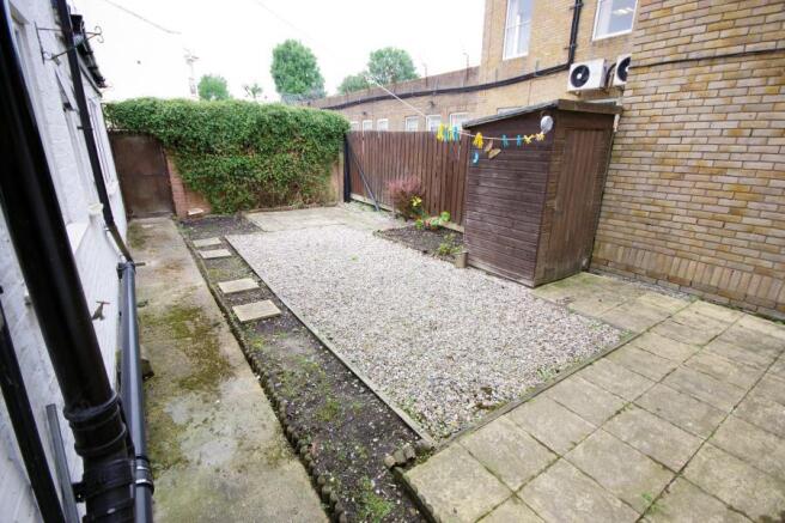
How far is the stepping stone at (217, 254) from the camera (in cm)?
568.8
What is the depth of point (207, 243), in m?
6.35
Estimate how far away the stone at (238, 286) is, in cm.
438.7
